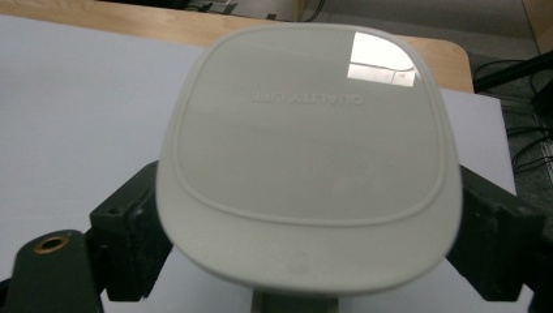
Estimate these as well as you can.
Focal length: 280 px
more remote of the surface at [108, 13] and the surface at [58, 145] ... surface at [108, 13]
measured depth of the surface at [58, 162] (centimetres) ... 21
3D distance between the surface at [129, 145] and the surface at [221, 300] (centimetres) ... 14
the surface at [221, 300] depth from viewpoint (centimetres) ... 15
